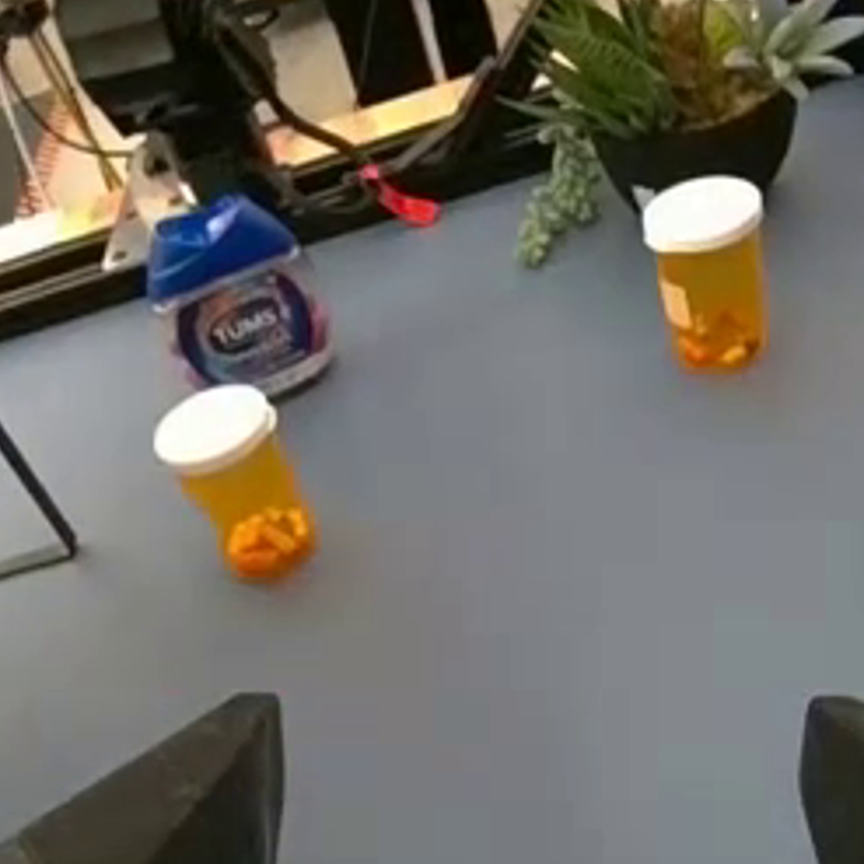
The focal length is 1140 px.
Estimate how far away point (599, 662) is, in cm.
37.0
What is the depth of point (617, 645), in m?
0.373
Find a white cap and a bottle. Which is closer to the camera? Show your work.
White cap: pixel (701, 215), depth ≈ 43.8 cm
Bottle: pixel (229, 267), depth ≈ 50.1 cm
Compare the depths: 43.8 < 50.1
Answer: white cap
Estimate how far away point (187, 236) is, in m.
0.496
